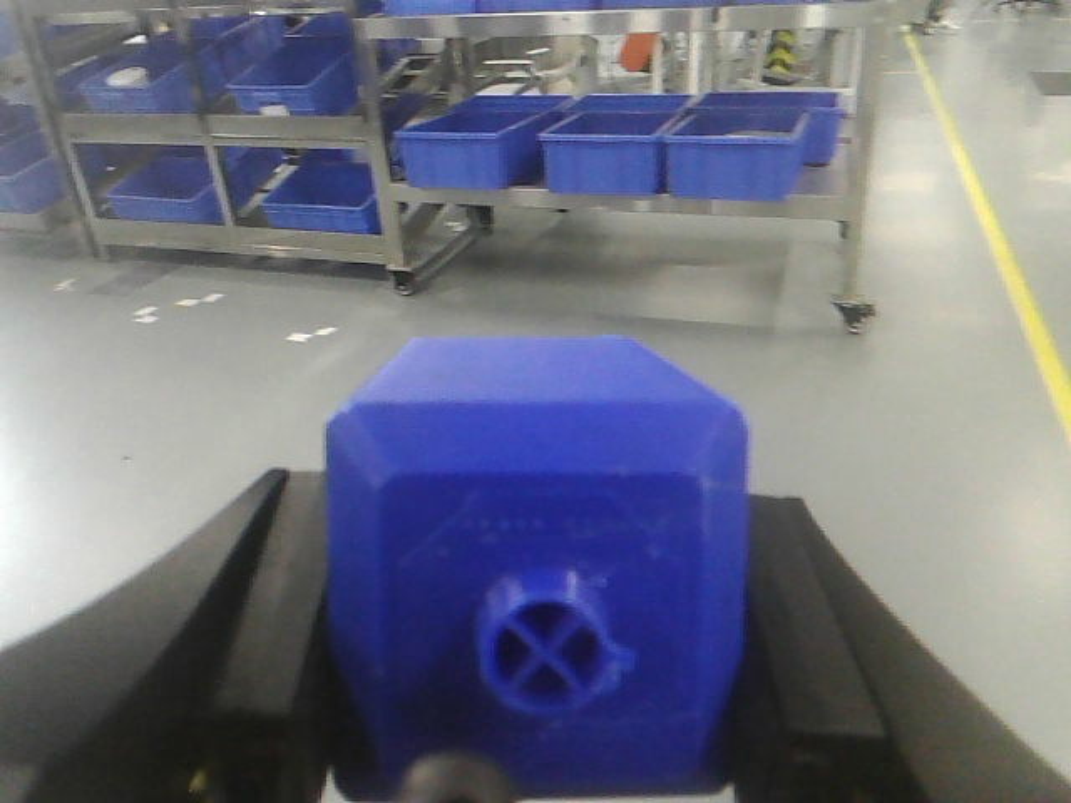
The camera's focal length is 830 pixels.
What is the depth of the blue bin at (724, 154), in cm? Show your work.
Real size ≈ 34.4 cm
Endpoints: (668, 154), (802, 154)
Size in pixels = 802 − 668 = 134 px
Distance from the camera = focal length × real size / size in pixels = 830 × 34.4 / 134 = 213.1 cm
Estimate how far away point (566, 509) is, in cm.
7.9
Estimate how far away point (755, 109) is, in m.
2.53
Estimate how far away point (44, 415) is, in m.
2.24
